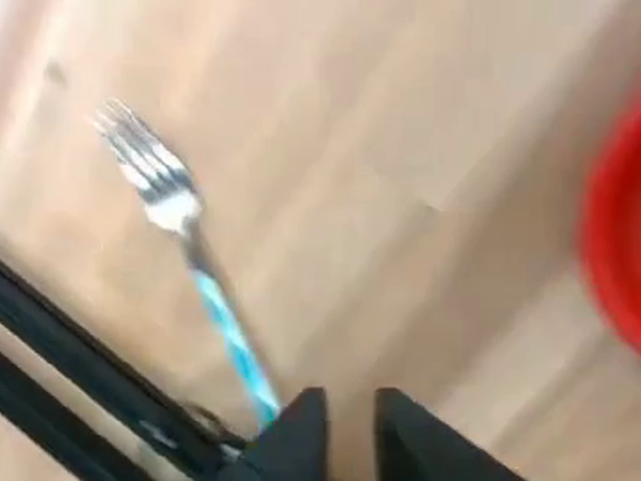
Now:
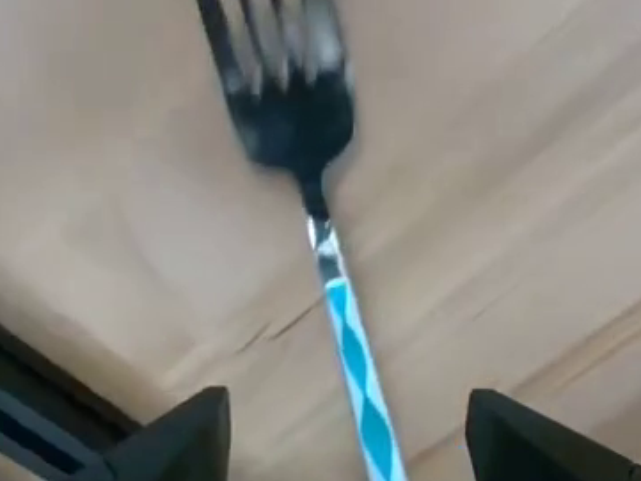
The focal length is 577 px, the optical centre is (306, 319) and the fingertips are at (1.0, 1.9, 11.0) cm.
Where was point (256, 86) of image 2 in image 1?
[146, 187]
